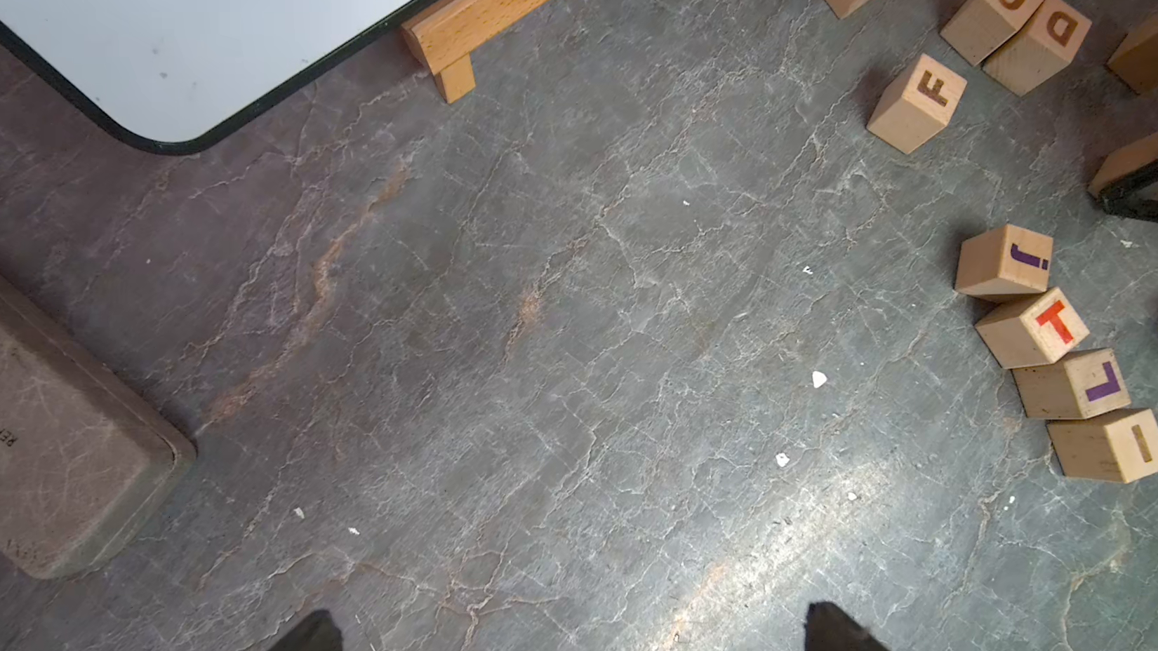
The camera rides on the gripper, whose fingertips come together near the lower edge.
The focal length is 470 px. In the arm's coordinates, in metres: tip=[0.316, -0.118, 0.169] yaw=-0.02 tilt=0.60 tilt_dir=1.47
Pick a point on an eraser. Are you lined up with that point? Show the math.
Eraser: pixel (29, 417)
Where the gripper would land if lowered straight down: (556, 504)
Offset right in the image: about -0.232 m
Offset up in the image: about 0.042 m
Image right, in the arm's axes = (cos(yaw), sin(yaw)) = (cos(-0.02), sin(-0.02)) = (1.000, -0.020)
Image up, in the arm's axes = (-sin(yaw), cos(yaw)) = (0.020, 1.000)
Move = offset right * image right + offset up * image up = -0.232 * (1.000, -0.020) + 0.042 * (0.020, 1.000) = (-0.231, 0.047) m
Target = tip + move = (0.316, -0.118) + (-0.231, 0.047) = (0.085, -0.071) m
Distance to move = sqrt((-0.231)^2 + 0.047^2) = 0.236 m
Lined up (within 0.02 m)? 0.236 >= 0.02, so no
